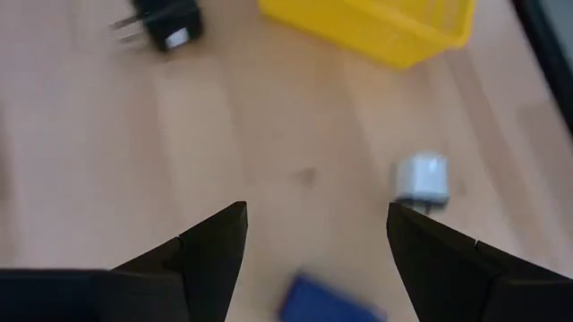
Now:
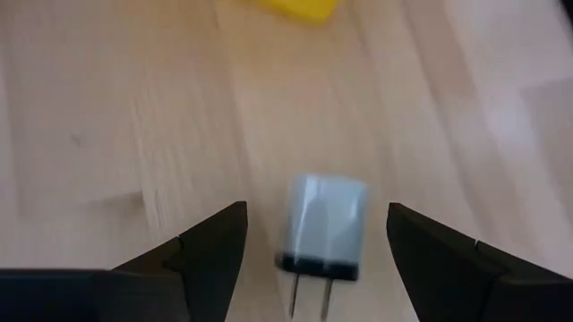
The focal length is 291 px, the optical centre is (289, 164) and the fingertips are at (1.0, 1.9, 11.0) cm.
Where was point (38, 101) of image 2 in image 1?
[245, 113]
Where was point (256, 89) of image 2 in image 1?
[369, 108]
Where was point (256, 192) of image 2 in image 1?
[377, 166]
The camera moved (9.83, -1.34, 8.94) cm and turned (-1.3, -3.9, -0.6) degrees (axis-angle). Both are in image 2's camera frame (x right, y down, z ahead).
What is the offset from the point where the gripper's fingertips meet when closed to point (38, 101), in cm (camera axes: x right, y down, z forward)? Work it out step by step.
Match in image 1: (245, 113)
Lens distortion: small
Without the rotation = (245, 113) rotated by (1.3, 3.9, 0.6) degrees = (266, 106)
Disparity in x = 266 - 38 = 228 px
Pixels from centre = 266 - 289 = -23 px
Depth = (focal length * move right - pixels from centre * move ahead) / disparity = (291 * 9.83 - (-23) * 8.94) / 228 = (2860.53 - (-205.62)) / 228 = 3066.15 / 228 = 13.4 cm
Right of the camera: about -11.7 cm
Down from the camera: about -3.0 cm
Offset = (right, down, depth) - fingertips = (-11.7, -3.0, 13.4) - (1.0, 1.9, 11.0) = (-12.7, -4.9, 2.4) cm
Between the fingers? no
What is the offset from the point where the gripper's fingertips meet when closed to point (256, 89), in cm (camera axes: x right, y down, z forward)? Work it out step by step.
Match in image 1: (369, 108)
Lens distortion: small
Without the rotation = (369, 108) rotated by (1.3, 3.9, 0.6) degrees = (392, 101)
Disparity in x = 392 - 256 = 136 px
Pixels from centre = 392 - 289 = 103 px
Depth = (focal length * move right - pixels from centre * move ahead) / disparity = (291 * 9.83 - 103 * 8.94) / 136 = (2860.53 - 920.82) / 136 = 1939.71 / 136 = 14.3 cm
Right of the camera = (x - centre x) * depth / focal length = (256 - 289) * 14.3 / 291 = -1.6 cm
Down from the camera = (y - centre y) * depth / focal length = (89 - 164) * 14.3 / 291 = -3.7 cm
Offset = (right, down, depth) - fingertips = (-1.6, -3.7, 14.3) - (1.0, 1.9, 11.0) = (-2.6, -5.6, 3.3) cm
Between the fingers? no
